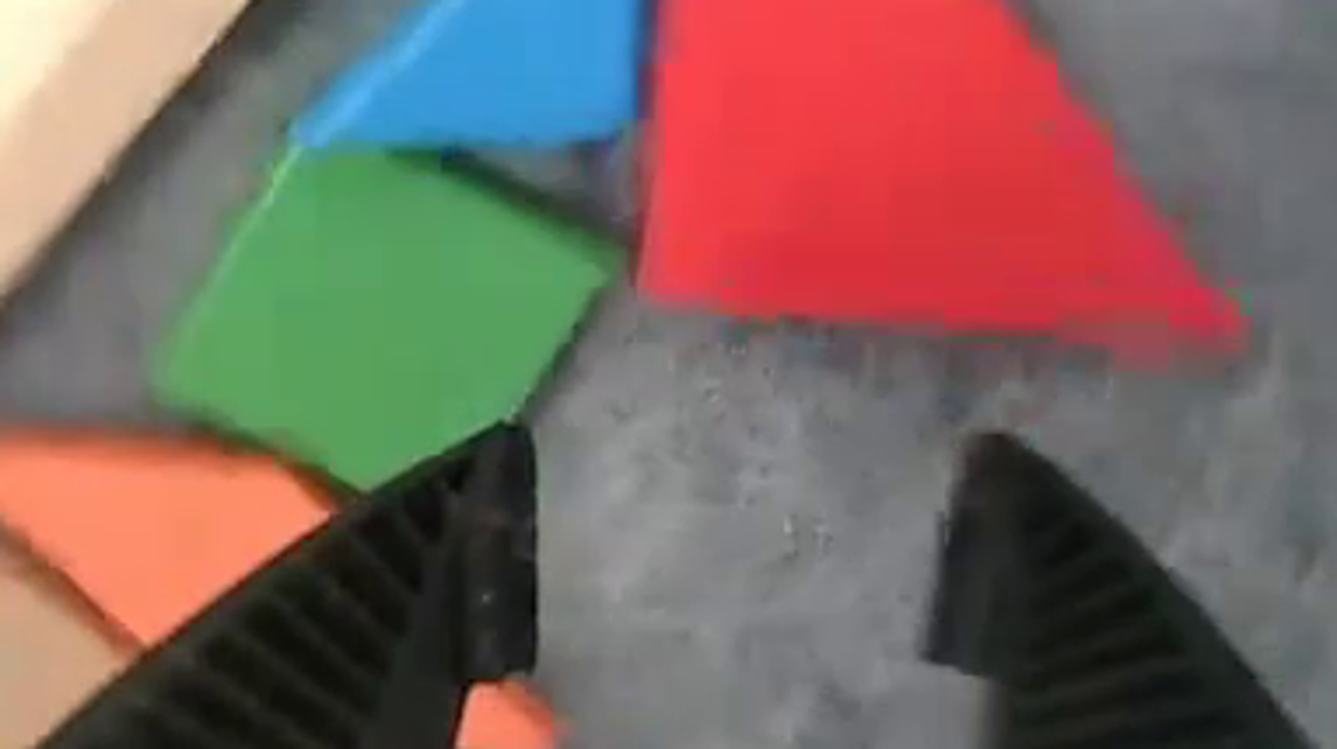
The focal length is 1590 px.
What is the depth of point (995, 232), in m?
0.174
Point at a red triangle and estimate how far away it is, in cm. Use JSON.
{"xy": [869, 145], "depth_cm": 16.9}
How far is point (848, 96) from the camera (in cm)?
16.7
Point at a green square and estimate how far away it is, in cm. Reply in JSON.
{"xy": [386, 302], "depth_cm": 16.7}
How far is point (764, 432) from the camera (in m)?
0.188
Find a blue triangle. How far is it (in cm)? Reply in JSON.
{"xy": [519, 47], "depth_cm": 16.0}
